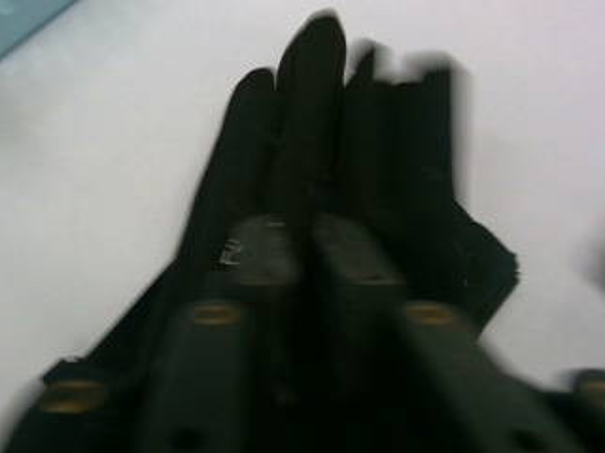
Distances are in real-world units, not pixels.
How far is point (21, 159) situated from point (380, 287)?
189 millimetres

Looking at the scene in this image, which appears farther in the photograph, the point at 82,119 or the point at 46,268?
the point at 82,119

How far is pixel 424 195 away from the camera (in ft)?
0.37

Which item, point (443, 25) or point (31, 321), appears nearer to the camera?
point (31, 321)

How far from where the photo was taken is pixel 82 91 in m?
0.20

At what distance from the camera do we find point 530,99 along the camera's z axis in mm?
186

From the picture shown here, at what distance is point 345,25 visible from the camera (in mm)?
208

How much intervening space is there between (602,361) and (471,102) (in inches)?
4.33

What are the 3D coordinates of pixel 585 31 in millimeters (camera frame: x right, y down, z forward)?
(128, -89, 200)

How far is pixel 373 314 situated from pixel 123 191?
5.54 inches

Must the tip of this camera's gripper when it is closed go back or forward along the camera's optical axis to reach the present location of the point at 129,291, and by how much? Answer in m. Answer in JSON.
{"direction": "forward", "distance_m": 0.045}

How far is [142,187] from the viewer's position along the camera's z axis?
0.17 metres

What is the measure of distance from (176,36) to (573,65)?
0.618 ft

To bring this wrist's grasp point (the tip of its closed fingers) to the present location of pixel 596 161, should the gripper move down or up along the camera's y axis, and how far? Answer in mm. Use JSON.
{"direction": "up", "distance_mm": 32}

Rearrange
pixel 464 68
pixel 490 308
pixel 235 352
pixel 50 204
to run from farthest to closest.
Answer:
pixel 464 68
pixel 50 204
pixel 490 308
pixel 235 352

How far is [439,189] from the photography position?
0.12m

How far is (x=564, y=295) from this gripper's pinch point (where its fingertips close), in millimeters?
102

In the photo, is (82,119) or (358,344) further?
(82,119)

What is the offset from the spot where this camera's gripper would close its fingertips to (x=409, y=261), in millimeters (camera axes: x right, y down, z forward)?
(29, 2, -8)

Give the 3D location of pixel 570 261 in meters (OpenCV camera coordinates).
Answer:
(0.095, 0.013, 0.156)

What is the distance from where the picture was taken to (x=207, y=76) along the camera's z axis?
0.652 feet

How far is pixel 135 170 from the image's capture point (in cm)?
17.9

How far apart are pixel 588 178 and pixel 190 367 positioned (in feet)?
0.57

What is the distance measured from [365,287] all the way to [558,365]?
10.5cm

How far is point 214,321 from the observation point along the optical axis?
2.60 inches

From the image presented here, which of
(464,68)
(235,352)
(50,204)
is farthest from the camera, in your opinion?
(464,68)

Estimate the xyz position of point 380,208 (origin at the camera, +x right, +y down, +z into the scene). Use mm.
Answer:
(20, -5, 110)
